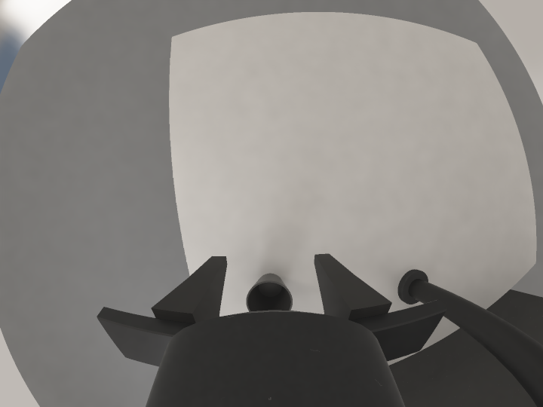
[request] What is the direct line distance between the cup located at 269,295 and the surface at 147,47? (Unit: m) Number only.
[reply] 1.846
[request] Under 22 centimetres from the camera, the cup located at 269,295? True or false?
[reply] false
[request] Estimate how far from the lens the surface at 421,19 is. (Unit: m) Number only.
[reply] 1.204
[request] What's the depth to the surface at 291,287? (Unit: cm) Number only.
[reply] 45.7
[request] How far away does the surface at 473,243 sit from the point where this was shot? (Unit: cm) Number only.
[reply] 45.6
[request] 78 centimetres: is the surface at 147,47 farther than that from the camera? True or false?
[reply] true
